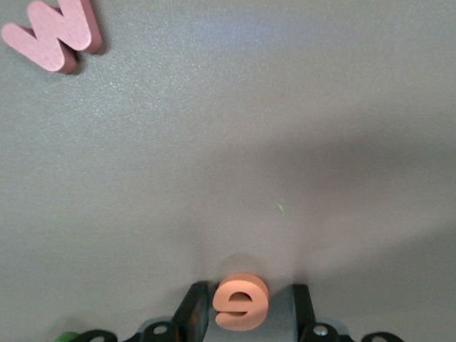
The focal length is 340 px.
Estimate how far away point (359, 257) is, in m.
0.151
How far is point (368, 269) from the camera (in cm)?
15.2
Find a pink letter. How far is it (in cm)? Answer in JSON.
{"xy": [70, 25], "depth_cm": 12.7}
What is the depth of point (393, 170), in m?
0.142
